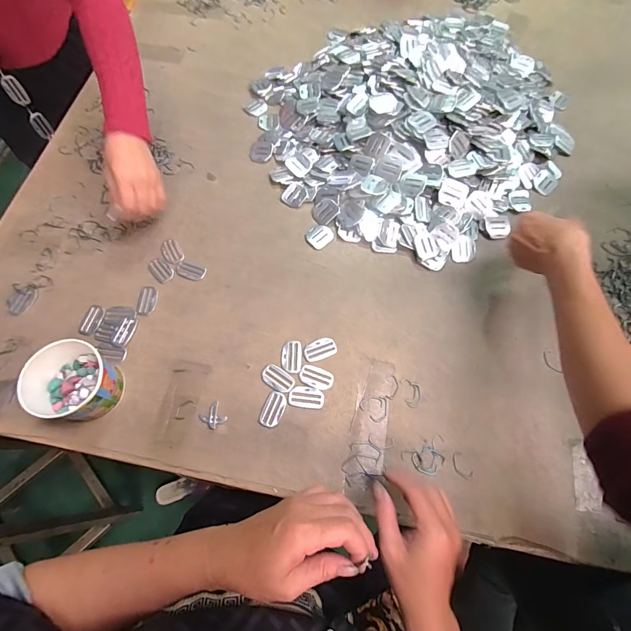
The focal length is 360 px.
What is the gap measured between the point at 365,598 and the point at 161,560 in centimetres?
32.1

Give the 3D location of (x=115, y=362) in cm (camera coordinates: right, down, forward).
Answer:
(-27.5, 6.6, 48.0)

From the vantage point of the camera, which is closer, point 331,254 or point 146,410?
point 146,410

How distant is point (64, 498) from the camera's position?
1214 millimetres

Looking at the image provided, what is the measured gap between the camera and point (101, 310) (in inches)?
20.34

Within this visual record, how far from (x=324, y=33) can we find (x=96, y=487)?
1.33m

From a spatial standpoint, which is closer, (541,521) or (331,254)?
(541,521)

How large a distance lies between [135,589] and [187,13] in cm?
106.4

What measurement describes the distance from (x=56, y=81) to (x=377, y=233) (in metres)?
0.67

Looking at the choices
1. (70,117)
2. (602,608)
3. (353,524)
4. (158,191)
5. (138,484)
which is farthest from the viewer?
(138,484)

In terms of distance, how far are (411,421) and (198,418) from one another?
275mm

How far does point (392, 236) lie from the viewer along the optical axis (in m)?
0.56

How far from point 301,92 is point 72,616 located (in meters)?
0.79

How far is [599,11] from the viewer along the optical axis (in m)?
0.80

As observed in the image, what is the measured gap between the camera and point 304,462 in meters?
0.43

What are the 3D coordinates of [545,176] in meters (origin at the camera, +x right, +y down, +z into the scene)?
(0.382, -0.230, 0.617)

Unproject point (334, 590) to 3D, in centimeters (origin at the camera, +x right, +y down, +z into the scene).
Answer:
(2.5, 37.3, 46.6)

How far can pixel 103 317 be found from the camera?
51.2 centimetres

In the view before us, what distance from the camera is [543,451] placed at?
442 millimetres

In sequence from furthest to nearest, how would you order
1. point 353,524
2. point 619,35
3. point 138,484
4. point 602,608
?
point 138,484 > point 619,35 > point 602,608 > point 353,524

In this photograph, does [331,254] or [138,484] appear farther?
[138,484]

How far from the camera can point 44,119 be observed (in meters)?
0.69

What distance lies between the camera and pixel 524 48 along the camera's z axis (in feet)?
2.58
